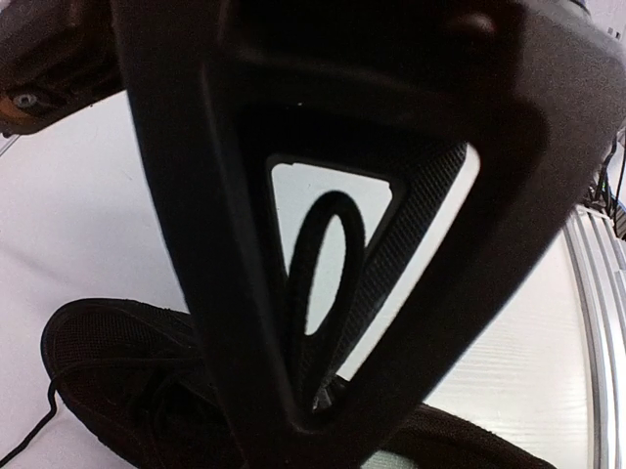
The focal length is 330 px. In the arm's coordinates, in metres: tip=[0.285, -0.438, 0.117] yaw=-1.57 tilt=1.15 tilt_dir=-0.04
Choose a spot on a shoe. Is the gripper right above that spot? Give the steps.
Shoe: pixel (122, 361)
Where the gripper would land: (305, 397)
Gap right in the picture ≈ -0.081 m
Gap up in the picture ≈ 0.017 m
Picture right, in the arm's axes = (cos(yaw), sin(yaw)) = (cos(-1.57), sin(-1.57)) = (0.001, -1.000)
Picture up, in the arm's axes = (-sin(yaw), cos(yaw)) = (1.000, 0.001)
Move = gap right × picture right + gap up × picture up = -0.081 × (0.001, -1.000) + 0.017 × (1.000, 0.001) = (0.017, 0.081) m
New position = tip + move = (0.285, -0.438) + (0.017, 0.081) = (0.302, -0.357) m
Length of the move = √(0.017² + 0.081²) = 0.083 m
Lined up (within 0.02 m)? 0.083 ≥ 0.02, so no
